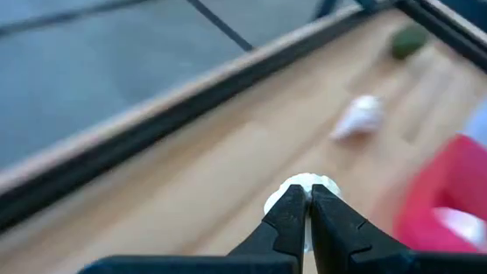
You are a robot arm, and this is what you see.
How wide should I open the fingers to get around the green fruit (centimeters)? Number only.

4.1

How far off is the green fruit from whoever took this picture (centimeters)? Number only.

44.8

Figure out the length of the green fruit. Measure in centimeters. Number only.

6.4

